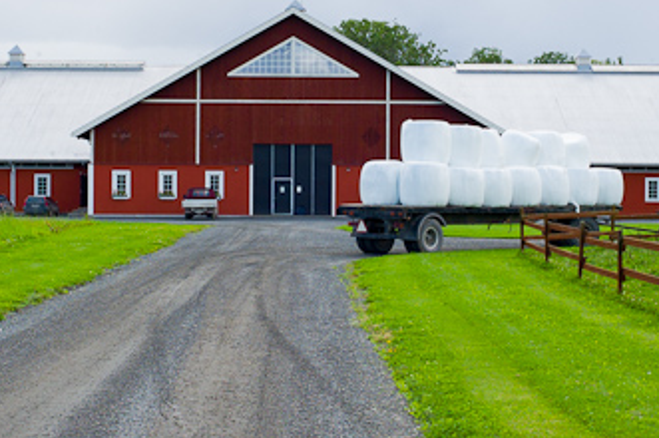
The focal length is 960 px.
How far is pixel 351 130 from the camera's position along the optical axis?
47.8 m

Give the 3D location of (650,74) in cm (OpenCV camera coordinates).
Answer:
(2035, -918, 6036)

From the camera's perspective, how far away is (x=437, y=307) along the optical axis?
16.0 m

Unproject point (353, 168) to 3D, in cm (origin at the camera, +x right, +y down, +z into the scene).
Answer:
(120, -255, 4771)

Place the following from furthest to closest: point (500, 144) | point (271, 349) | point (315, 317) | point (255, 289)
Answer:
point (500, 144)
point (255, 289)
point (315, 317)
point (271, 349)

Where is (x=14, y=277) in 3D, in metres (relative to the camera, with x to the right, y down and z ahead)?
(-6.85, 1.27, 21.08)

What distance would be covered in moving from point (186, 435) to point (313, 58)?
4022 centimetres

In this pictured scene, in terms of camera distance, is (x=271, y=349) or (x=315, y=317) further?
(x=315, y=317)

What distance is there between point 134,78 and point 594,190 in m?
40.2

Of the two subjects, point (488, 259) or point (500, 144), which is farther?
point (500, 144)

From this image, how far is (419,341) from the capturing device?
13.1 m

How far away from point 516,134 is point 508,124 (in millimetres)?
25401

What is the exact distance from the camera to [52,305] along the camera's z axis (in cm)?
1748

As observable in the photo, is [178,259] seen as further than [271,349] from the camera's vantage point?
Yes

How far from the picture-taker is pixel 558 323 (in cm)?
1401

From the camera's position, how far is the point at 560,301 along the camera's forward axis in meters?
16.2

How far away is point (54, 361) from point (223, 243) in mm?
17726

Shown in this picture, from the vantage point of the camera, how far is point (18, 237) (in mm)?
31102

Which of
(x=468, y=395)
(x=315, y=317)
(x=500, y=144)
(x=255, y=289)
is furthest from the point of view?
(x=500, y=144)

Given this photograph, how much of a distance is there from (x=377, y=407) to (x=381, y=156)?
37.4m

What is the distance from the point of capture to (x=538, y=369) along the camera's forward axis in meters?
11.0

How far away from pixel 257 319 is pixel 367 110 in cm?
3310

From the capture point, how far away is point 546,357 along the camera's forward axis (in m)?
11.6
